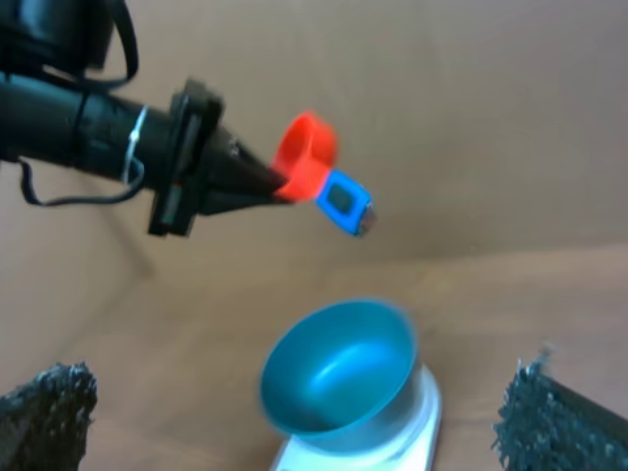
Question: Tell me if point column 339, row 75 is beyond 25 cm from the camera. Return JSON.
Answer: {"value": true}

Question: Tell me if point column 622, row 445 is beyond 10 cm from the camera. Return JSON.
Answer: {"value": false}

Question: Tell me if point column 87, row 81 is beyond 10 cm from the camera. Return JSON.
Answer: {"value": true}

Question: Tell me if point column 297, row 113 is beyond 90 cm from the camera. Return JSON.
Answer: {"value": false}

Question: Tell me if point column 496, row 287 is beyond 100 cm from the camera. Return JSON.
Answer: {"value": false}

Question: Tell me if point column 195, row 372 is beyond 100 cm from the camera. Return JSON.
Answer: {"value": false}

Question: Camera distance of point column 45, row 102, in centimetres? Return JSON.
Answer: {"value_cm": 23.0}

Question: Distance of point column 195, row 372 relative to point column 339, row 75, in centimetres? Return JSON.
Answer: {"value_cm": 49.2}

